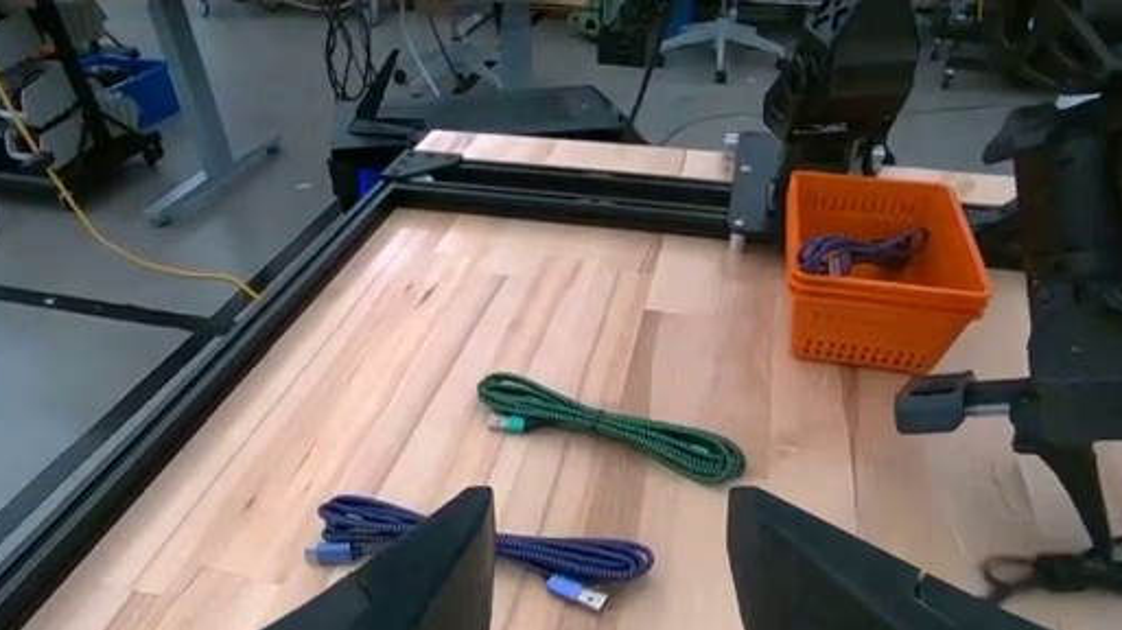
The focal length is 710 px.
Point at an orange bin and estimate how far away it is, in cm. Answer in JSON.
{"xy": [880, 318], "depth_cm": 43.1}
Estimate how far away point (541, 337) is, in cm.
50.1
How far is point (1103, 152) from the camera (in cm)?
29.1
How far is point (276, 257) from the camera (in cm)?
242.8
